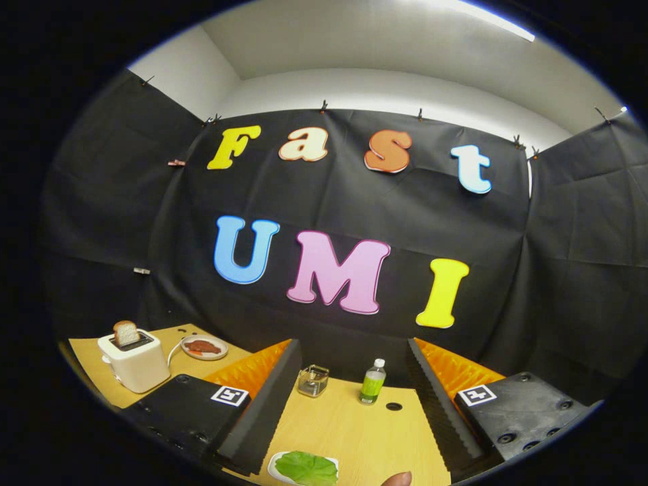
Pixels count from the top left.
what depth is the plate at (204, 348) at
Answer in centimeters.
~71.2 centimeters
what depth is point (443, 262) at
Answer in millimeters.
~748 millimeters
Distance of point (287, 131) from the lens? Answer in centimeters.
~98.2 centimeters
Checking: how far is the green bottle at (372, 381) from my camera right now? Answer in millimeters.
~510 millimeters
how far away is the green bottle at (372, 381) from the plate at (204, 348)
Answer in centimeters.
~66.7 centimeters
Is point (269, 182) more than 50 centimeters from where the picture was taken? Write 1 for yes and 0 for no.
1
